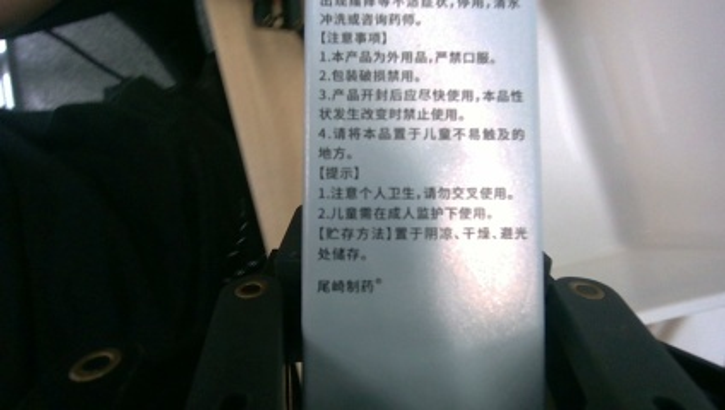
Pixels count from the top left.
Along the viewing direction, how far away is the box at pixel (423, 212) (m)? 0.068m
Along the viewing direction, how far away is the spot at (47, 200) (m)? 0.297m
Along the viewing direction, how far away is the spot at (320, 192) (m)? 0.067m
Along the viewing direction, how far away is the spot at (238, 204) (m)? 0.354m
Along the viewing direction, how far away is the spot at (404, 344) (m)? 0.066m
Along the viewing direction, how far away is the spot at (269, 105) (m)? 0.311m
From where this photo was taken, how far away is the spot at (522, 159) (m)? 0.068m
